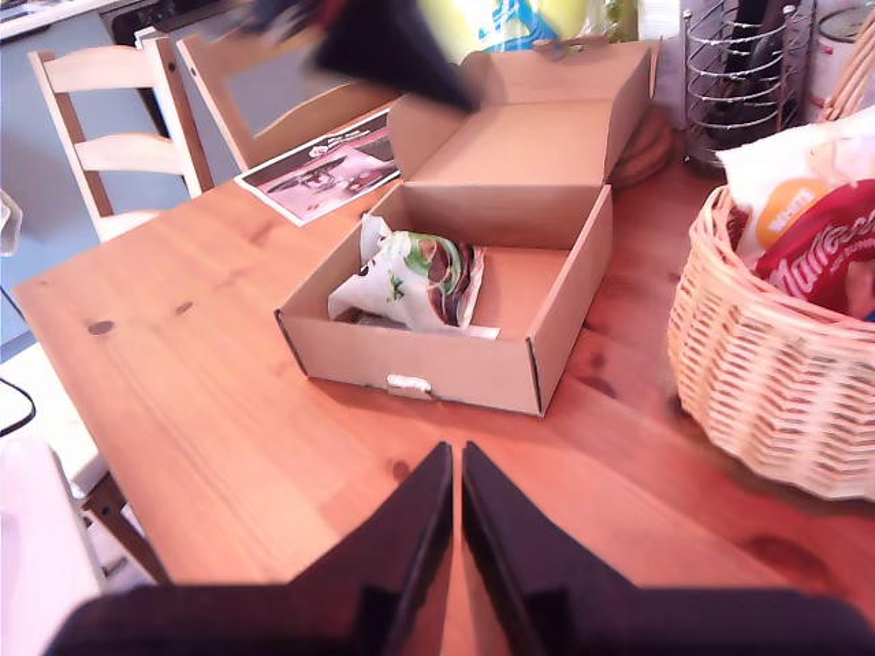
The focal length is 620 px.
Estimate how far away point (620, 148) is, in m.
0.56
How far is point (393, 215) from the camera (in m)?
0.55
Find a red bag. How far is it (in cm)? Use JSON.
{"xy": [833, 248], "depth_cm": 29.5}
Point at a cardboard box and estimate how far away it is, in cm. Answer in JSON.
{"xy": [451, 362], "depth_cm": 38.8}
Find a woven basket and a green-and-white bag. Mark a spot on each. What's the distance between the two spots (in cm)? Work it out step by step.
Woven basket: at (766, 369), depth ≈ 27.1 cm
Green-and-white bag: at (417, 280), depth ≈ 46.2 cm
Gap in the image plane ≈ 17.0 cm
Depth gap = 46.2 - 27.1 = 19.1 cm
Straight-line distance = √(gap in the image plane² + depth gap²) = √(17.0² + 19.1²) = 25.6 cm
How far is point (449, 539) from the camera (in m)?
0.12
